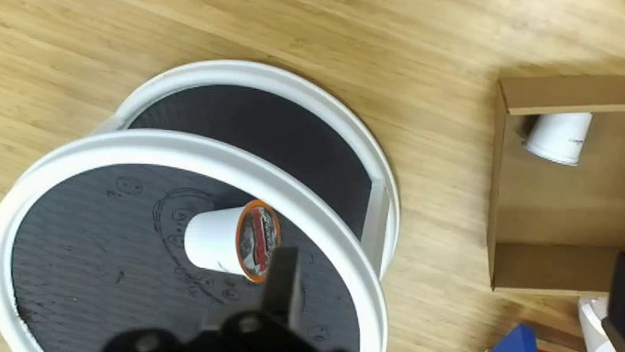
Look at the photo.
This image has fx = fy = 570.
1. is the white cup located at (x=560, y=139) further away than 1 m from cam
nope
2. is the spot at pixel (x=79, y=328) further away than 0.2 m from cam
yep
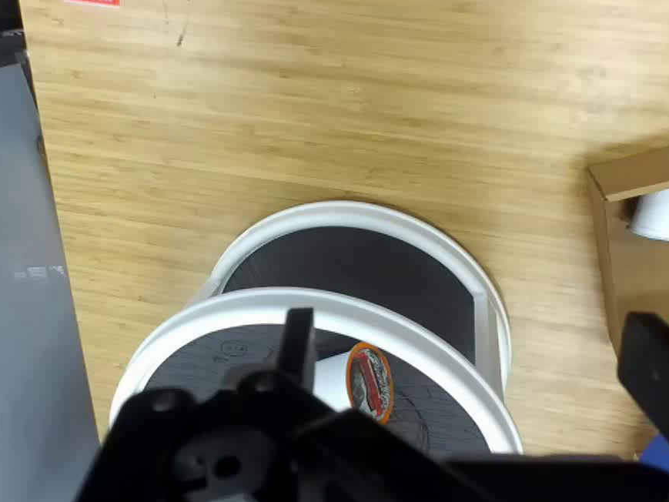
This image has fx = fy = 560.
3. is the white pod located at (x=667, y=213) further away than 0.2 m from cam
yep
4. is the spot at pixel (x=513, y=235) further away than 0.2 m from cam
yep
